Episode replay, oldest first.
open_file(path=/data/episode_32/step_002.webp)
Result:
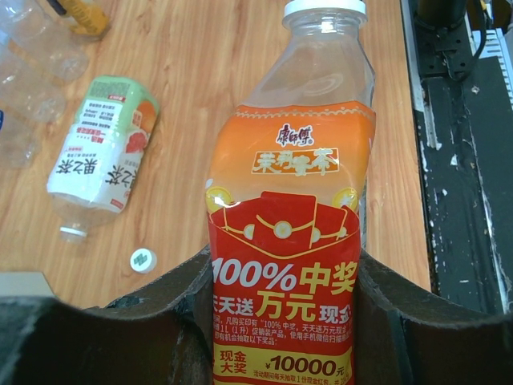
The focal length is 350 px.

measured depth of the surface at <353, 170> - 8.7 centimetres
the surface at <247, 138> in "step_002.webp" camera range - 9.8 centimetres
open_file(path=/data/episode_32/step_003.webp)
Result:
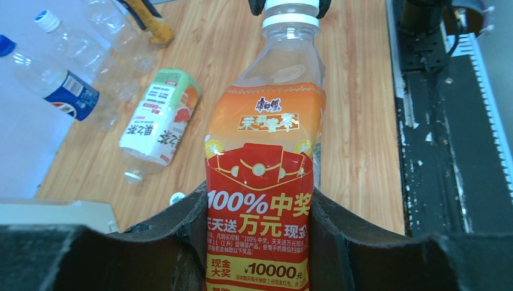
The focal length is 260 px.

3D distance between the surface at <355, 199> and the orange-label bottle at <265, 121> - 32.0 centimetres
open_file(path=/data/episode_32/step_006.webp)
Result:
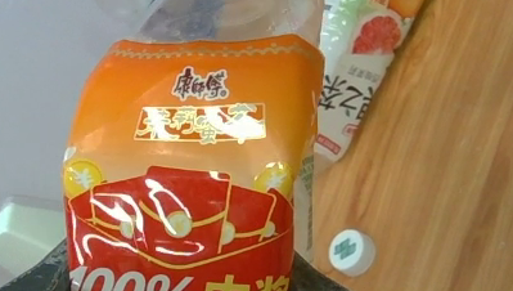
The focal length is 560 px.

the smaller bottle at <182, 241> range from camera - 9.3 centimetres
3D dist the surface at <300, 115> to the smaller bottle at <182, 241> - 3.0 centimetres
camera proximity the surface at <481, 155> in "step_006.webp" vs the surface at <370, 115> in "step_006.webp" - the surface at <481, 155> in "step_006.webp"
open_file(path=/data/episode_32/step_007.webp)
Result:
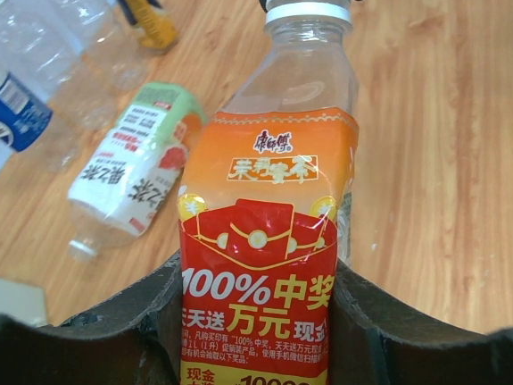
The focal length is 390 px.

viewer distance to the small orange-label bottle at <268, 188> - 9.9 centimetres
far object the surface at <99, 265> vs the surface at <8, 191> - the surface at <8, 191>
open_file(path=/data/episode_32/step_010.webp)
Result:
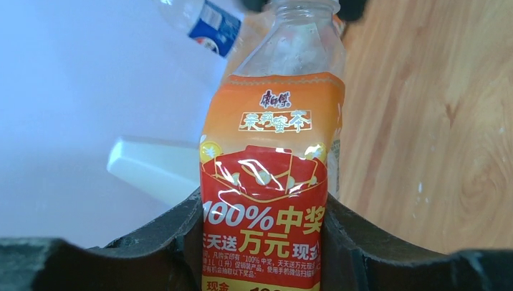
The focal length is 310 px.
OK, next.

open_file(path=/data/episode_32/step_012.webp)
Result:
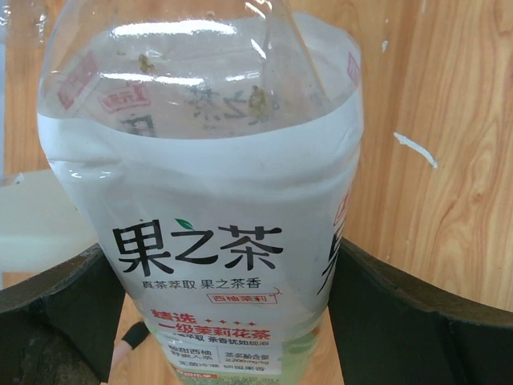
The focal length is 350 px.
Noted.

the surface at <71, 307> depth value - 8.3 centimetres
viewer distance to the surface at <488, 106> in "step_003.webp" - 37.9 centimetres
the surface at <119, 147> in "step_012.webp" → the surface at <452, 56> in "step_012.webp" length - 21.4 centimetres
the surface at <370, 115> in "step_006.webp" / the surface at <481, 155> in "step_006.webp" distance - 10.4 centimetres
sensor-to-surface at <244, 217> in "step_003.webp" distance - 9.4 centimetres
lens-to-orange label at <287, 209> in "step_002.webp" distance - 8.8 centimetres
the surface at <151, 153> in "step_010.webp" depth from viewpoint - 39.8 centimetres
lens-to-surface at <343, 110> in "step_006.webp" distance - 41.9 centimetres
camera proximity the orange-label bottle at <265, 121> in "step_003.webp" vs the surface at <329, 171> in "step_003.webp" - the orange-label bottle at <265, 121> in "step_003.webp"
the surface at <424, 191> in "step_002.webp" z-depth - 40.2 centimetres
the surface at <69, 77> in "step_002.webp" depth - 60.3 centimetres
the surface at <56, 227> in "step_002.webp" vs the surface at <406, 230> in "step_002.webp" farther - the surface at <56, 227> in "step_002.webp"
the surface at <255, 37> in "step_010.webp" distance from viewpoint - 57.0 centimetres
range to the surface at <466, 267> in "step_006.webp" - 33.0 centimetres
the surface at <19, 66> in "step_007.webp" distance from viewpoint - 49.6 centimetres
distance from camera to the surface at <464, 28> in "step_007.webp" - 47.5 centimetres
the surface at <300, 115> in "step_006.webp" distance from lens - 10.1 centimetres
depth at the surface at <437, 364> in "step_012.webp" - 7.0 centimetres
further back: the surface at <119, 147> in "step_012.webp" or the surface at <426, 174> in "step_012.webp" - the surface at <426, 174> in "step_012.webp"
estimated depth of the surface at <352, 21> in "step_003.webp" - 52.6 centimetres
